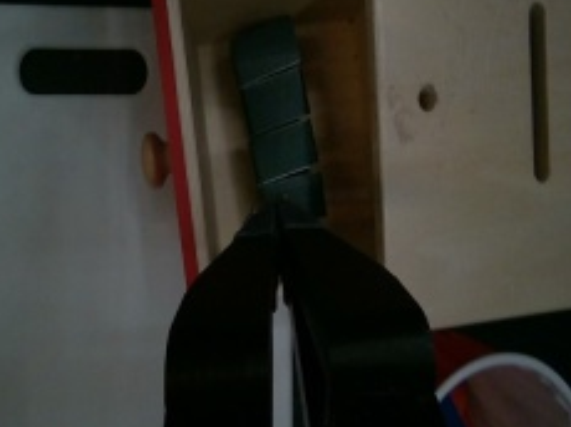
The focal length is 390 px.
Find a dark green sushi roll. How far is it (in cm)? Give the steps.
Location: (279, 93)
Opposite edges: (248, 129), (309, 117)
Size in pixels = √((309 − 248)² + (129 − 117)²) = 62 px
Real size ≈ 3.6 cm
Depth = focal length × real size / size in pixels = 390 × 3.6 / 62 = 22.6 cm
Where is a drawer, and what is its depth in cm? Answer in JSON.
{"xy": [348, 130], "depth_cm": 27.5}
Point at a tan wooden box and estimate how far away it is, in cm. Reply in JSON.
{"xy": [470, 80], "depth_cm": 17.7}
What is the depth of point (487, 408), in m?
0.24
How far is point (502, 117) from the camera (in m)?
0.18
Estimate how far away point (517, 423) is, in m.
0.23
